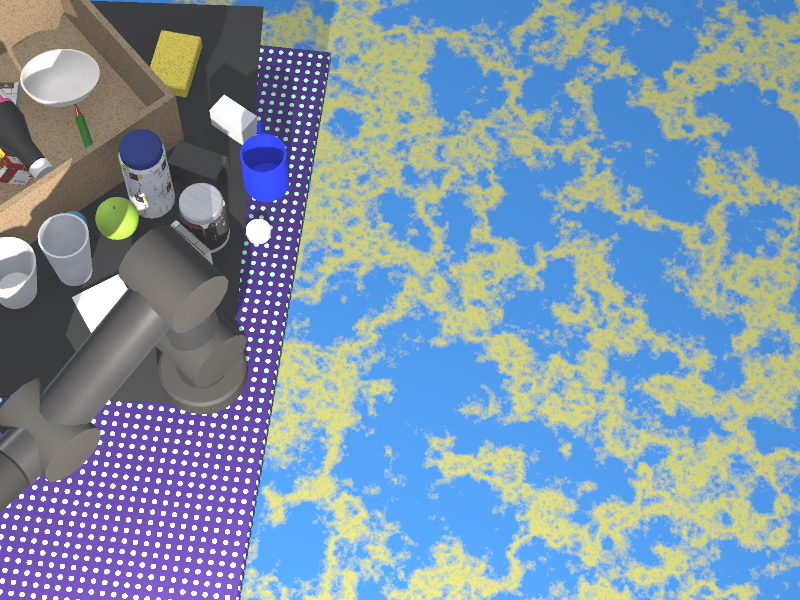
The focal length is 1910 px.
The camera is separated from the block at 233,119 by 2.75 m.
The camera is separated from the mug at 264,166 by 2.76 m.
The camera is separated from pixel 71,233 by 2.65 m.
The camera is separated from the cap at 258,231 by 2.71 m.
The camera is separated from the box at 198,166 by 2.71 m.
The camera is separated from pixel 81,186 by 2.69 m.
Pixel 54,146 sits 2.78 m from the camera.
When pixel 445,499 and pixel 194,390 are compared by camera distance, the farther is pixel 445,499.
